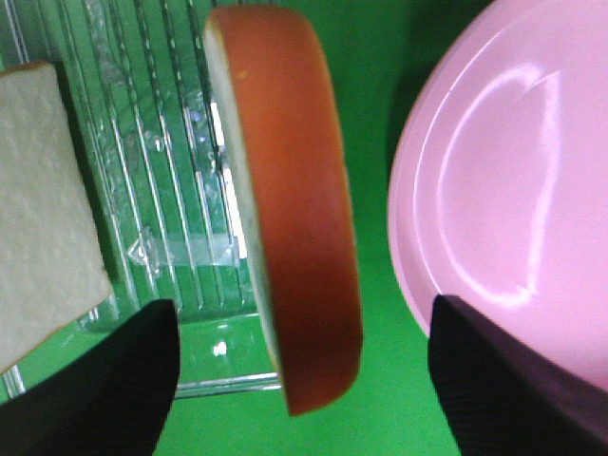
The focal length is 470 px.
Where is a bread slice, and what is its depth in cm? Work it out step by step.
Location: (53, 277)
Edge pixels: (55, 75), (55, 330)
Size in the image = 330 − 75 = 255 px
Actual size ≈ 10.6 cm
Depth = focal length × actual size / size in the image = 470 × 10.6 / 255 = 19.5 cm
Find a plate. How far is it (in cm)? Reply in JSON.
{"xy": [499, 189], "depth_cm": 21.3}
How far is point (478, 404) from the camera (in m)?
0.09
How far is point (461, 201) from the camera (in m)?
0.21
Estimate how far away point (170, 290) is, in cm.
23.8
